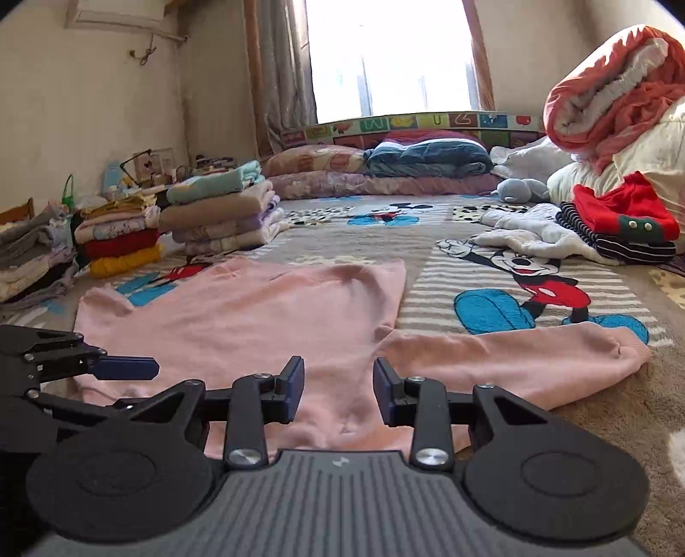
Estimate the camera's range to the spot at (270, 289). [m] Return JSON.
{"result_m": 0.36}
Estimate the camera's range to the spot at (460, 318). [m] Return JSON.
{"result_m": 0.27}
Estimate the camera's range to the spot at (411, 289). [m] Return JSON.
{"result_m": 0.33}
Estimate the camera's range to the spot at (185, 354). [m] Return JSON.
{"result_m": 0.27}
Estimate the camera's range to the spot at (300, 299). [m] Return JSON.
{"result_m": 0.34}
